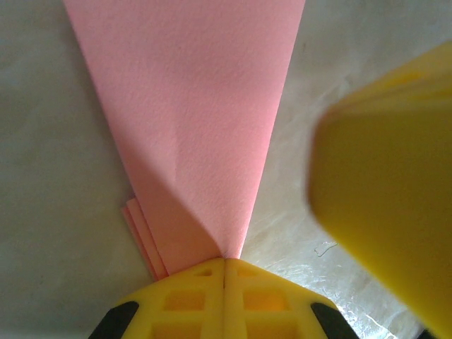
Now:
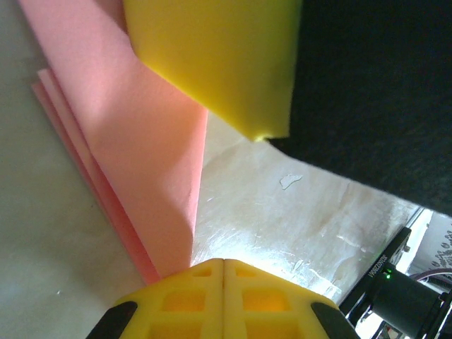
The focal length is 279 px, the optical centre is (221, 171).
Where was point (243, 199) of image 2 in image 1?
[278, 271]
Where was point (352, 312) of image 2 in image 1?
out of view
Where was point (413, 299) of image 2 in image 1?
out of view
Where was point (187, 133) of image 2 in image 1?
moved
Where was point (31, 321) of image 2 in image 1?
out of view
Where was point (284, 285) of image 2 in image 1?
on the gripper
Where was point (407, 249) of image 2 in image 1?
out of view
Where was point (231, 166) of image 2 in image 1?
[264, 246]
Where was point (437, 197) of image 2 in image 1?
moved
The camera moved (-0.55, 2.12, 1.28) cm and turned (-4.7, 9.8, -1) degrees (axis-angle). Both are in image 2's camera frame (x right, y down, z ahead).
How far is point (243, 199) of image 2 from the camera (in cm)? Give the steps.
Same point in image 1: (278, 271)
Lens distortion: small
Corrected for the turn = (278, 271) rotated by (4.7, -9.8, 1) degrees = (227, 245)
Parallax in y = 245 − 199 = 46 px
Pixels from centre = 245 − 171 = 74 px
Depth = (focal length × move down − pixels from centre × move ahead) / parallax = (279 × 2.12 − 74 × 1.28) / 46 = (591.48 − 94.72) / 46 = 496.76 / 46 = 10.8 cm
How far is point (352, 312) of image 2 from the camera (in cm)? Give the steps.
Same point in image 1: out of view, so can't triangulate
Estimated depth ≈ 32.5 cm
